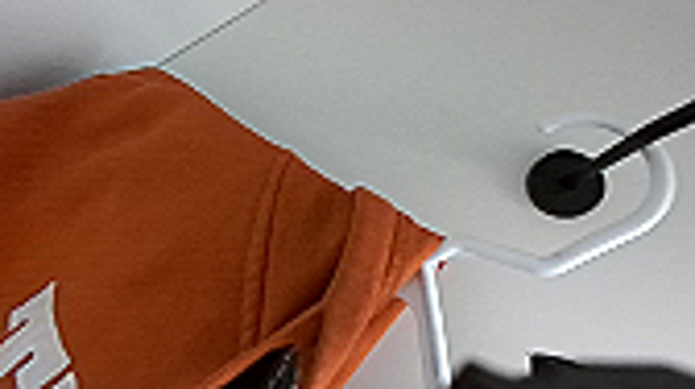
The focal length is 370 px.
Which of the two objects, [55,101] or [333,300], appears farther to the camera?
[55,101]

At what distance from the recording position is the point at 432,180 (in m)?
0.255

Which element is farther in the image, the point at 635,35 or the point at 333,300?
the point at 635,35

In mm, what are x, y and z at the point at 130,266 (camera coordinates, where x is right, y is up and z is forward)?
(-111, -33, 194)

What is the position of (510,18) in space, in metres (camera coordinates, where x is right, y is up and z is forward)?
(0.126, 0.139, 0.276)

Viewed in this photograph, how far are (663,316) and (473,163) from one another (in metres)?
0.140

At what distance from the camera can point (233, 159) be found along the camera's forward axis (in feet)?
0.681

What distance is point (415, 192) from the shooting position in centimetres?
25.5

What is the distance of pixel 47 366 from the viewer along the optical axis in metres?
0.181

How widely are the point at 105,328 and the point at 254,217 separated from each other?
9.2 cm

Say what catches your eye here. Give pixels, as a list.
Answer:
- thin white wire hanger (498,258)

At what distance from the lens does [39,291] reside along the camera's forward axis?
0.196 meters

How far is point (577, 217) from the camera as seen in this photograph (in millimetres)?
233

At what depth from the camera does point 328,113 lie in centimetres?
28.1

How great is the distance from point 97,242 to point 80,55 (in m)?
0.164

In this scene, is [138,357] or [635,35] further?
[635,35]

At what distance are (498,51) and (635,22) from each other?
0.094 metres

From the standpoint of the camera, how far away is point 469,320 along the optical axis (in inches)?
9.00
